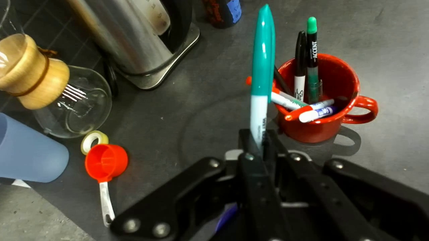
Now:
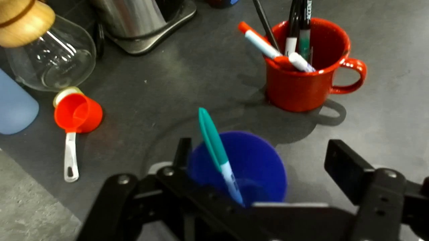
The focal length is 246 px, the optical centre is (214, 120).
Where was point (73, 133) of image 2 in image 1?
[105, 182]
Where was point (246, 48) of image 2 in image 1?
hidden
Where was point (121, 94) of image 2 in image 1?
[141, 133]
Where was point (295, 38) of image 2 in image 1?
[303, 77]
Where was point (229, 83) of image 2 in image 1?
[242, 114]
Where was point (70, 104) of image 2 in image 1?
[97, 154]
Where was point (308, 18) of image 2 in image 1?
[315, 57]
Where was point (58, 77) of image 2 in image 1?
[81, 122]
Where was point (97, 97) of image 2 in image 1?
[119, 138]
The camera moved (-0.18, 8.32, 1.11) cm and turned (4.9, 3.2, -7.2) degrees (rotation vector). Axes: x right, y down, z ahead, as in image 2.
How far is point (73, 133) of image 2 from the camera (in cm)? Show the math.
In image 1: (105, 182)
Lens distortion: small
Without the rotation = (105, 182) rotated by (-4.9, -3.2, 7.2) degrees = (77, 191)
Disparity in y = 191 - 133 = 58 px
Pixels from centre = 191 - 120 = 71 px
Depth = (focal length × move down - pixels from centre × move ahead) / disparity = (246 × 8.32 - 71 × 1.11) / 58 = (2046.72 - 78.81) / 58 = 1967.91 / 58 = 33.9 cm
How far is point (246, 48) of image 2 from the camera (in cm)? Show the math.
In image 1: hidden, so can't triangulate
Depth ≈ 40.1 cm
